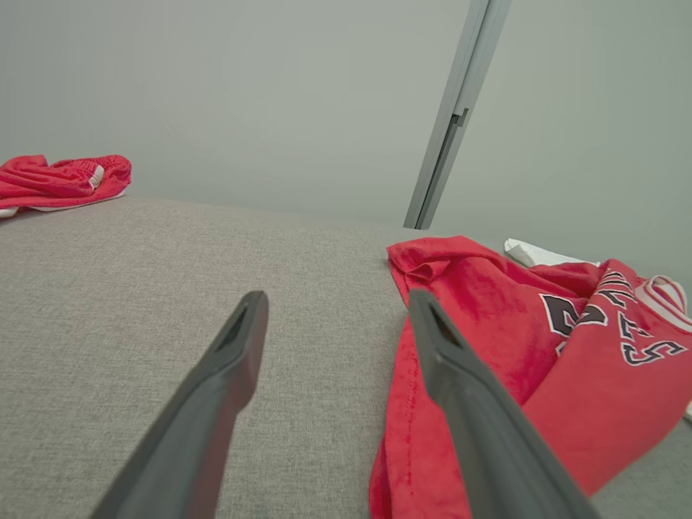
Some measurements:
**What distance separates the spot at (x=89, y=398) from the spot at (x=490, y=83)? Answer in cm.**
75.4

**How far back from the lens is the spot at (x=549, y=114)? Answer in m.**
0.708

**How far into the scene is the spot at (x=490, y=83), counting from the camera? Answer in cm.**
67.1

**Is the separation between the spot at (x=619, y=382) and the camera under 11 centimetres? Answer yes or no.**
no

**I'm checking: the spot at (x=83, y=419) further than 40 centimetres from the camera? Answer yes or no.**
no

